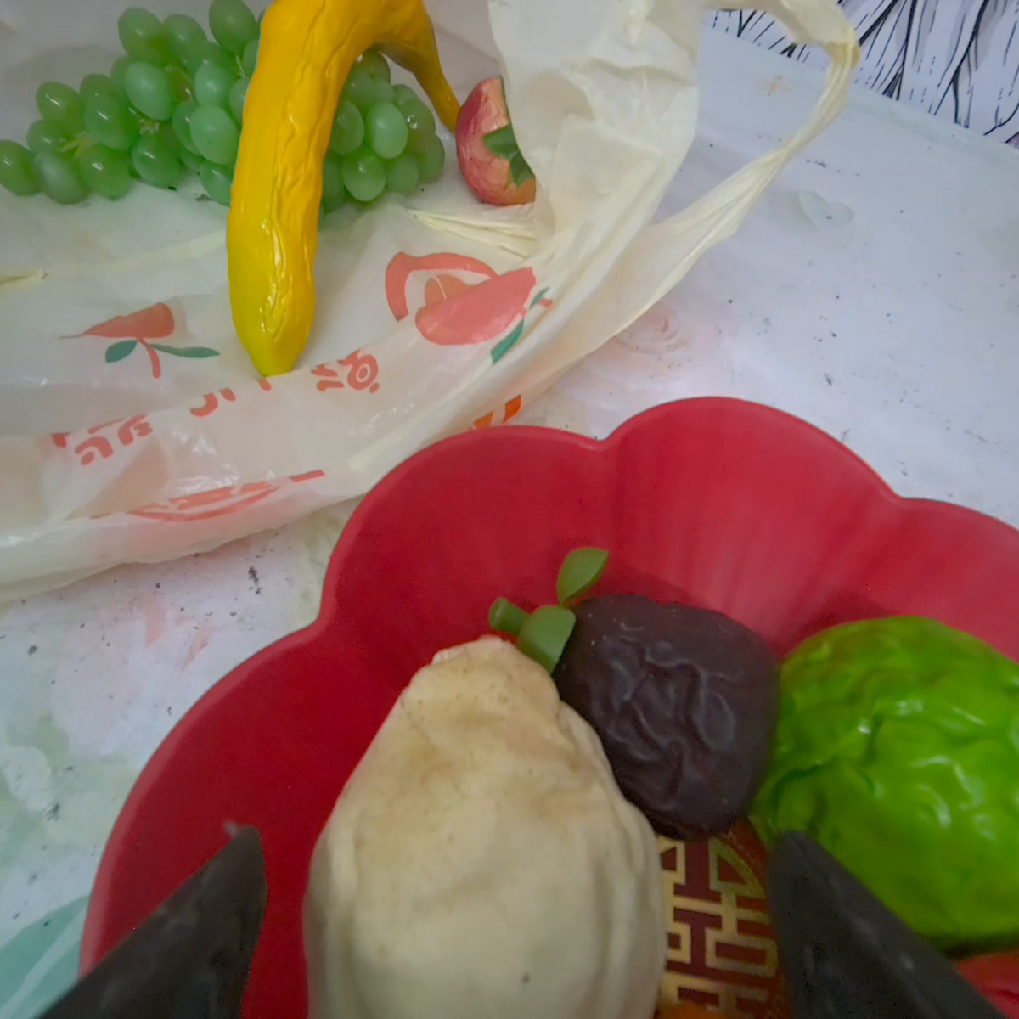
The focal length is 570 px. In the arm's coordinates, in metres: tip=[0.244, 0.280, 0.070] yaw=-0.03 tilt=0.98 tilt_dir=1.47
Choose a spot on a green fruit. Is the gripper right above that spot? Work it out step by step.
Green fruit: pixel (927, 775)
Spot straight below the gripper: (511, 867)
Gap right in the picture ~ 0.085 m
Gap up in the picture ~ 0.015 m
Picture right, in the arm's axes = (cos(yaw), sin(yaw)) = (cos(-0.03), sin(-0.03)) = (1.000, -0.030)
Picture up, in the arm's axes = (-sin(yaw), cos(yaw)) = (0.030, 1.000)
Move = gap right * picture right + gap up * picture up = 0.085 * (1.000, -0.030) + 0.015 * (0.030, 1.000) = (0.085, 0.012) m
Target = tip + move = (0.244, 0.280) + (0.085, 0.012) = (0.329, 0.292) m
Length of the move = sqrt(0.085**2 + 0.012**2) = 0.086 m
Lined up (within 0.02 m)? 0.086 >= 0.02, so no
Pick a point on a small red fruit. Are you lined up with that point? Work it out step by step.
Small red fruit: pixel (486, 142)
Spot straight below the gripper: (511, 867)
Gap right in the picture ~ -0.006 m
Gap up in the picture ~ 0.266 m
Picture right, in the arm's axes = (cos(yaw), sin(yaw)) = (cos(-0.03), sin(-0.03)) = (1.000, -0.030)
Picture up, in the arm's axes = (-sin(yaw), cos(yaw)) = (0.030, 1.000)
Move = gap right * picture right + gap up * picture up = -0.006 * (1.000, -0.030) + 0.266 * (0.030, 1.000) = (0.002, 0.266) m
Target = tip + move = (0.244, 0.280) + (0.002, 0.266) = (0.246, 0.546) m
Length of the move = sqrt(0.002**2 + 0.266**2) = 0.266 m
Lined up (within 0.02 m)? 0.266 >= 0.02, so no
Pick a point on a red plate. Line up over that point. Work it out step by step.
Red plate: pixel (688, 495)
Spot straight below the gripper: (511, 867)
Gap right in the picture ~ 0.060 m
Gap up in the picture ~ 0.096 m
Picture right, in the arm's axes = (cos(yaw), sin(yaw)) = (cos(-0.03), sin(-0.03)) = (1.000, -0.030)
Picture up, in the arm's axes = (-sin(yaw), cos(yaw)) = (0.030, 1.000)
Move = gap right * picture right + gap up * picture up = 0.060 * (1.000, -0.030) + 0.096 * (0.030, 1.000) = (0.063, 0.094) m
Target = tip + move = (0.244, 0.280) + (0.063, 0.094) = (0.307, 0.374) m
Length of the move = sqrt(0.063**2 + 0.094**2) = 0.113 m
Lined up already (within 0.02 m)? 0.113 >= 0.02, so no
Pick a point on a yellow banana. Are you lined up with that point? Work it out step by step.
Yellow banana: pixel (283, 194)
Spot straight below the gripper: (511, 867)
Gap right in the picture ~ -0.076 m
Gap up in the picture ~ 0.194 m
Picture right, in the arm's axes = (cos(yaw), sin(yaw)) = (cos(-0.03), sin(-0.03)) = (1.000, -0.030)
Picture up, in the arm's axes = (-sin(yaw), cos(yaw)) = (0.030, 1.000)
Move = gap right * picture right + gap up * picture up = -0.076 * (1.000, -0.030) + 0.194 * (0.030, 1.000) = (-0.070, 0.196) m
Target = tip + move = (0.244, 0.280) + (-0.070, 0.196) = (0.174, 0.476) m
Length of the move = sqrt((-0.070)**2 + 0.196**2) = 0.208 m
Lined up (within 0.02 m)? 0.208 >= 0.02, so no
